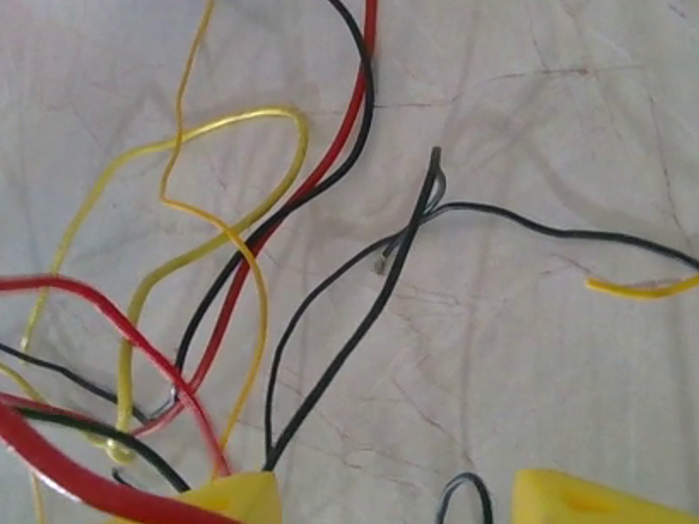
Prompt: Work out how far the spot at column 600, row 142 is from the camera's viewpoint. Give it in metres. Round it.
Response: 0.15 m

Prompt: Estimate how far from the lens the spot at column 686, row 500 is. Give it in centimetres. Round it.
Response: 12 cm

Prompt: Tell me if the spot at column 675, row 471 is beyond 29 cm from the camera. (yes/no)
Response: no

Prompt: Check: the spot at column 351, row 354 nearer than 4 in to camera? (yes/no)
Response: no

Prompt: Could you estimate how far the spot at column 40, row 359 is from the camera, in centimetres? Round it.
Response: 30 cm

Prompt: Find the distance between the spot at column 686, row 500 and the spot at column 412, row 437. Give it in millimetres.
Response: 64 mm

